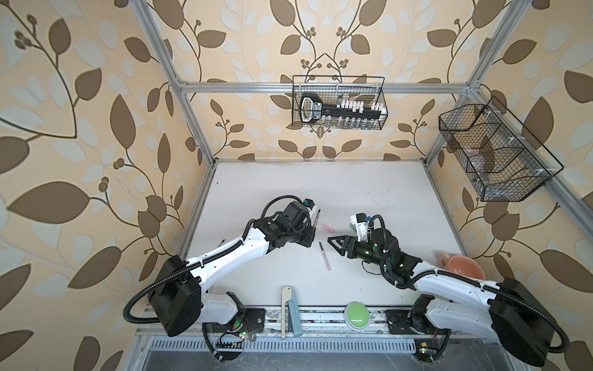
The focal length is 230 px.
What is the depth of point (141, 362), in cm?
68.9
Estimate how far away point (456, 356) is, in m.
0.689
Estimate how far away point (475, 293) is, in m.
0.469
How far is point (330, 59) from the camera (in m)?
0.863
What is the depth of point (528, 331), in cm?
40.8
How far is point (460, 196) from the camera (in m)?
1.011
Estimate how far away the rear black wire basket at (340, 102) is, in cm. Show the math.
Physical span ≈ 22.7 cm
Endpoints: (340, 75), (340, 129)
Span in the image = 129 - 75 = 54 px
Depth = focal length · physical span / span in the image = 230 · 22.7 / 54 = 96.7 cm
